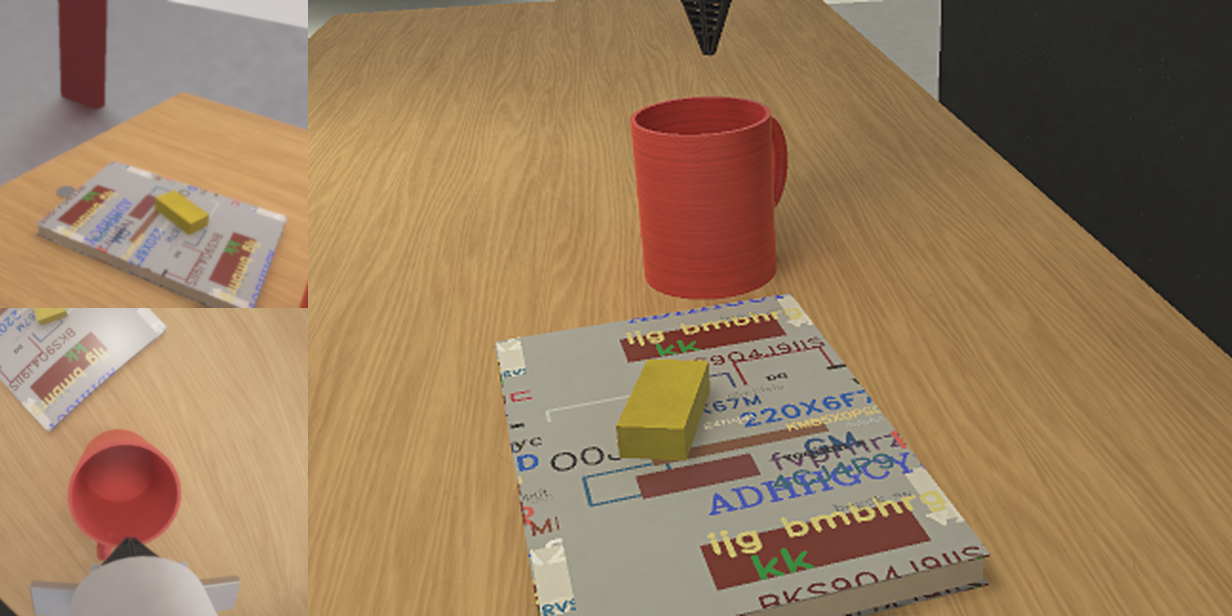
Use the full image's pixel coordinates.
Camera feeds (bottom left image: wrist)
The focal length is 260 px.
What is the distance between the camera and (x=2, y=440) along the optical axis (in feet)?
0.842

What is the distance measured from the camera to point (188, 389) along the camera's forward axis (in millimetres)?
284

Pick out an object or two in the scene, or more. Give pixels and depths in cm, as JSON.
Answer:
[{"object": "book", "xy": [56, 346], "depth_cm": 23.5}, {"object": "mug", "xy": [123, 490], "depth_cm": 29.0}]

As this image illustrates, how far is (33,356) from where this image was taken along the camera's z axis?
232mm

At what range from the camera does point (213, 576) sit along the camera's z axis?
345 millimetres

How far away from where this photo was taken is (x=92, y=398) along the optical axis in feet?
0.876

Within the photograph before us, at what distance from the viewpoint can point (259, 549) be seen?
1.149 ft

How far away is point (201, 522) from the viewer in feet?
1.054
